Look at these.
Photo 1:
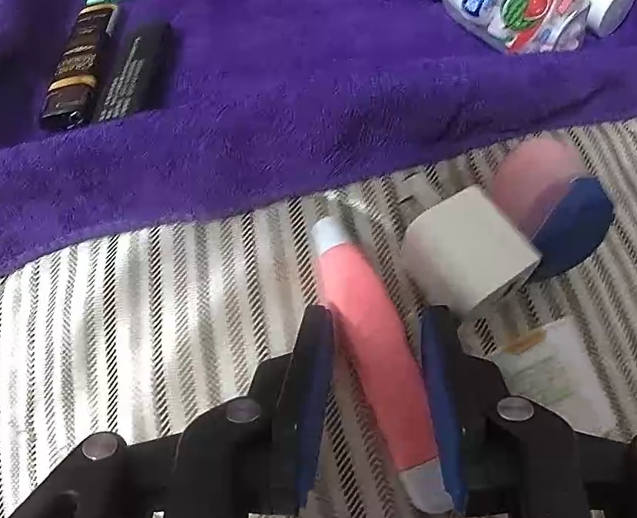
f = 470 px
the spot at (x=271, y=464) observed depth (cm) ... 7.5
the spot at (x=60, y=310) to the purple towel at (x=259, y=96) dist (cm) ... 9.4
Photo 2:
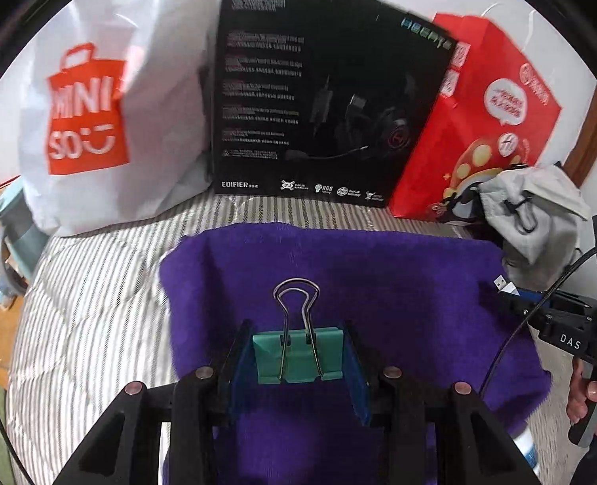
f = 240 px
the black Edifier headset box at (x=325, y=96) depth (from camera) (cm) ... 18.7
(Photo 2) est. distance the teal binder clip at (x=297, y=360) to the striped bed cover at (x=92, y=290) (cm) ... 20.0
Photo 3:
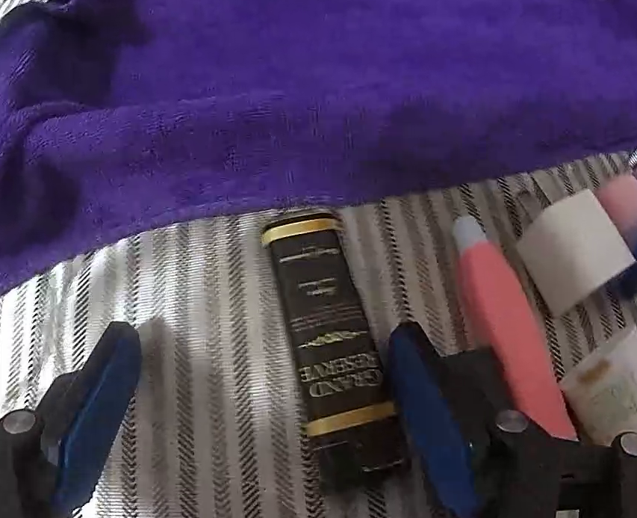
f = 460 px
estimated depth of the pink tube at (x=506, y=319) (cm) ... 12.0
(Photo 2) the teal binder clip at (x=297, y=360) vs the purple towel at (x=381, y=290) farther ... purple towel
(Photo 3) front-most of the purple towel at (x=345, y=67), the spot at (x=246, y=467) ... spot at (x=246, y=467)
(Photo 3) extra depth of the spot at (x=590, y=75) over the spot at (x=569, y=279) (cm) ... 6.7
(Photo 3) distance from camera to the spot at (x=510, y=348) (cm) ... 11.7
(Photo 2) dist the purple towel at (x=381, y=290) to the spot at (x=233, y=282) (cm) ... 12.6
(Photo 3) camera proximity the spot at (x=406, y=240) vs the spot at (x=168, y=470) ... spot at (x=168, y=470)
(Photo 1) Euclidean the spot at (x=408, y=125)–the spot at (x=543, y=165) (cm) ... 4.2
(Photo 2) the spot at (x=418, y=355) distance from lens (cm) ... 16.9
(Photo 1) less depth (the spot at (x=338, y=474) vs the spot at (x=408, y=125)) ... spot at (x=338, y=474)
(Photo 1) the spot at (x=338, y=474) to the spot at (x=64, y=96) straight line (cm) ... 16.6
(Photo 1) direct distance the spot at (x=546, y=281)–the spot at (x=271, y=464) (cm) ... 10.3
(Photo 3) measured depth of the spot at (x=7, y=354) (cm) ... 11.4
